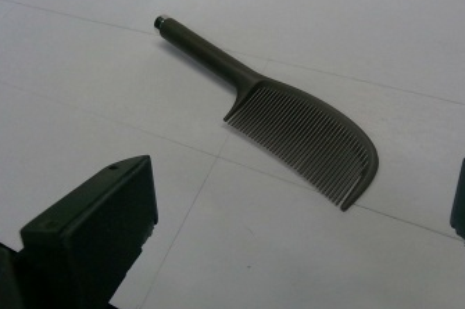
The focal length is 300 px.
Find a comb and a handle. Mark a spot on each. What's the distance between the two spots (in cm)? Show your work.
Comb: at (300, 128), depth: about 20.9 cm
Handle: at (228, 68), depth: about 23.0 cm
Offset across the image: about 7.1 cm
Depth offset = 23.0 - 20.9 = 2.1 cm
Straight-line distance = sqrt(offset across the image^2 + depth offset^2) = sqrt(7.1^2 + 2.1^2) = 7.4 cm
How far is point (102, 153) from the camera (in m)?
0.23
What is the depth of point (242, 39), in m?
0.26
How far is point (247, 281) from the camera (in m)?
0.18
